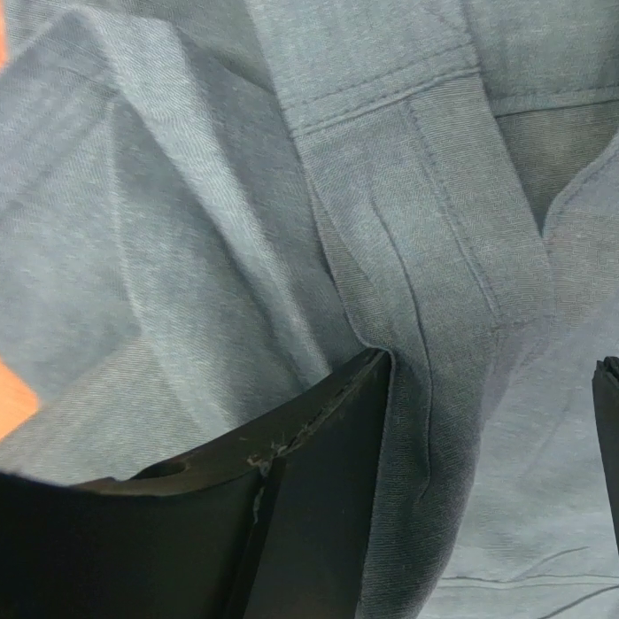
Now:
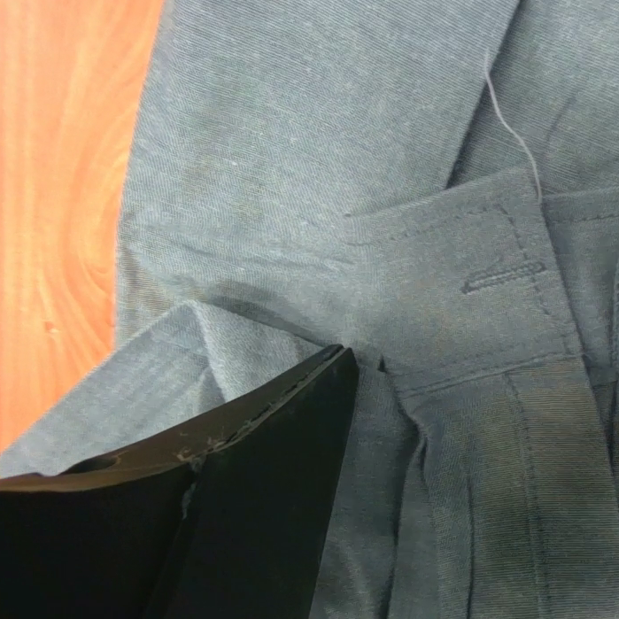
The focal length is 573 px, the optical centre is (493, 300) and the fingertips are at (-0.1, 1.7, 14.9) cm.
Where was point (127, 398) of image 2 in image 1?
[24, 138]
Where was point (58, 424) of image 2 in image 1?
out of view
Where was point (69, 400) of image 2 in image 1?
out of view
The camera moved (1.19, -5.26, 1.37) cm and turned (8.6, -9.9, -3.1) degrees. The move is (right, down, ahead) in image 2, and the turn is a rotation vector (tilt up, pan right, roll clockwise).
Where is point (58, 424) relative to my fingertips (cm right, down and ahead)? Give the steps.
In image 1: out of view, so can't triangulate
Depth ≈ 15.5 cm
Right of the camera ≈ -12.0 cm
Down from the camera ≈ 3.4 cm
Offset = (right, down, depth) − fingertips = (-12.0, 3.4, 15.5) − (-0.1, 1.7, 14.9) = (-11.9, 1.7, 0.6) cm
Is that point where the fingertips would close? no
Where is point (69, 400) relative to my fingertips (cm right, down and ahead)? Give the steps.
In image 1: out of view, so can't triangulate
Depth ≈ 15.2 cm
Right of the camera ≈ -11.4 cm
Down from the camera ≈ 2.7 cm
Offset = (right, down, depth) − fingertips = (-11.4, 2.7, 15.2) − (-0.1, 1.7, 14.9) = (-11.3, 1.0, 0.3) cm
Is that point where the fingertips would close? no
